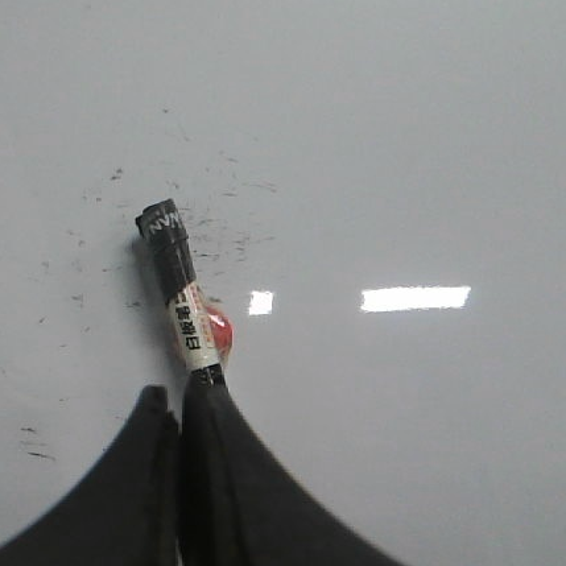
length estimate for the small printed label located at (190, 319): 0.034 m
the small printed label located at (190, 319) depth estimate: 0.277 m
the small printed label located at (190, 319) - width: 0.016 m
